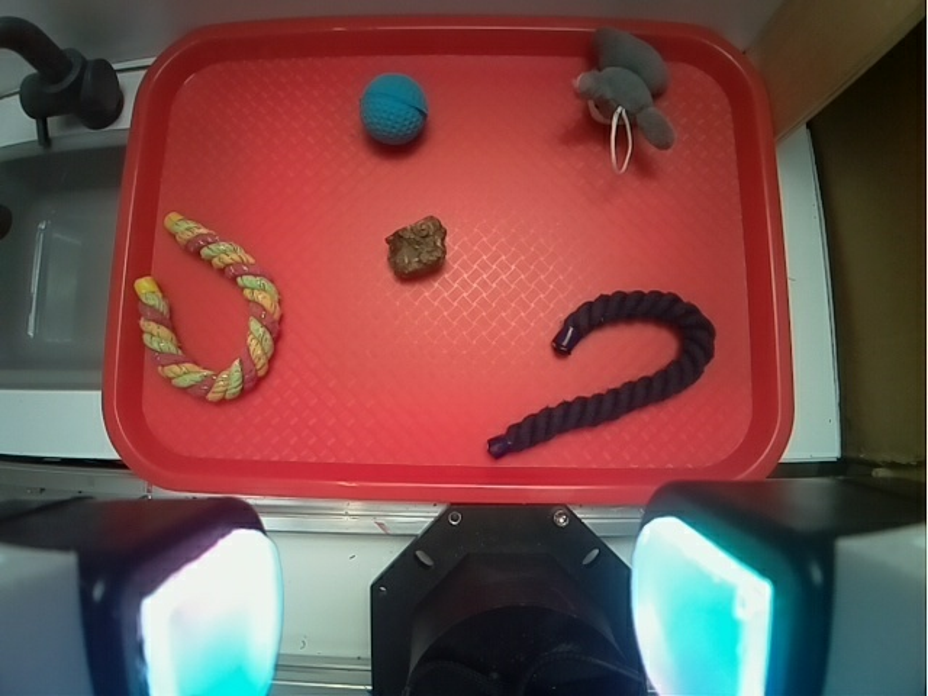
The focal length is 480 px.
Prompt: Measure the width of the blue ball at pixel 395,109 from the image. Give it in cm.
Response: Around 4.0cm across.

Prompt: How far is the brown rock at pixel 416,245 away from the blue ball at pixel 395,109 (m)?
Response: I get 0.082m.

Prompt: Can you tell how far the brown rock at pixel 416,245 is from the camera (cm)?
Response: 28.8cm.

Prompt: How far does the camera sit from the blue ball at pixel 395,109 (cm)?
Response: 28.0cm from the camera.

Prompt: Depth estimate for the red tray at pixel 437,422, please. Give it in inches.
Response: 11.6in from the camera.

